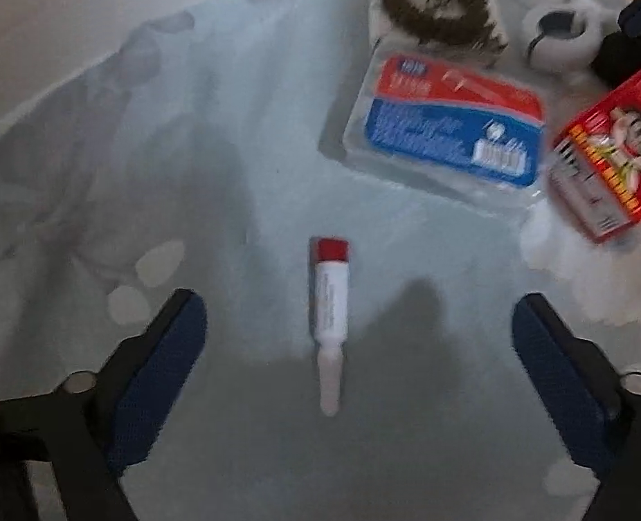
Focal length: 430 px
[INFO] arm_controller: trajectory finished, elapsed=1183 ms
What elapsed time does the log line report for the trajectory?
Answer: The log line reports an elapsed time of 1183 ms.
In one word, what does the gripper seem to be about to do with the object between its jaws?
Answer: Grasping
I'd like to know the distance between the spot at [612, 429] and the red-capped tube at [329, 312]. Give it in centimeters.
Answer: 9.6
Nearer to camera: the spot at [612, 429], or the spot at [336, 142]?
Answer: spot at [612, 429]
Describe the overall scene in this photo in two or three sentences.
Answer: A small white tube with a red cap lies on a pale, bluish-grey cloth with a faint leaf-like pattern, between two dark gripper jaws. Near the top right are a clear plastic case with a red and blue label, a red printed box, and a few other partly visible items.
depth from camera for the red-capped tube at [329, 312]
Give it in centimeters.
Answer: 14.2
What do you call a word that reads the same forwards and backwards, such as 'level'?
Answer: A palindrome
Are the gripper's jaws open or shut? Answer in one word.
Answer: Open
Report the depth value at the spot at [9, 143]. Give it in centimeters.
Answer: 17.1
